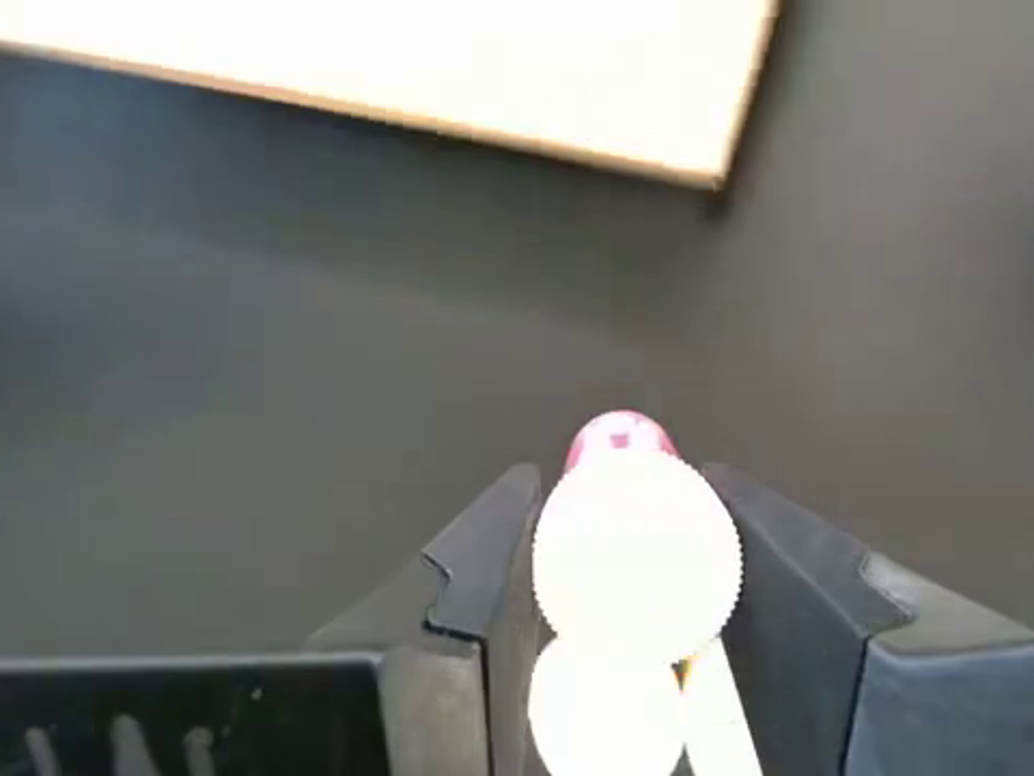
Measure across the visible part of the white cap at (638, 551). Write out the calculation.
Real span ≈ 2.6 cm
Edges: (618, 653), (659, 452)
Span in pixels = √((659 − 618)² + (653 − 452)²) = 205 px
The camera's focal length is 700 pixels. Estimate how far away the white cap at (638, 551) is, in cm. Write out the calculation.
Depth = focal length × real span ÷ span in pixels = 700 × 2.6 ÷ 205 = 8.9 cm
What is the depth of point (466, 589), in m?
0.067
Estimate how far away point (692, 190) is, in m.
0.325
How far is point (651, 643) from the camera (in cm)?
9.0
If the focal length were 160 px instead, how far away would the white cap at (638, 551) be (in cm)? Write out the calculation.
Depth = focal length × real span ÷ span in pixels = 160 × 2.6 ÷ 205 = 2.0 cm
